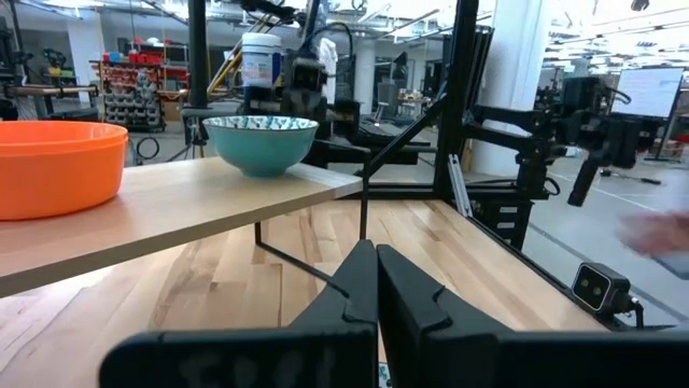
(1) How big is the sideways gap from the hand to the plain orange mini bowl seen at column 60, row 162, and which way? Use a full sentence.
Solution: Measured sideways from the fingers, the position of the plain orange mini bowl seen at column 60, row 162 is 20.5 cm left.
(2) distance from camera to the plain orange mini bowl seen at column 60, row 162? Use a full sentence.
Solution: Along the camera's viewing axis, the plain orange mini bowl seen at column 60, row 162 is 23.3 cm out.
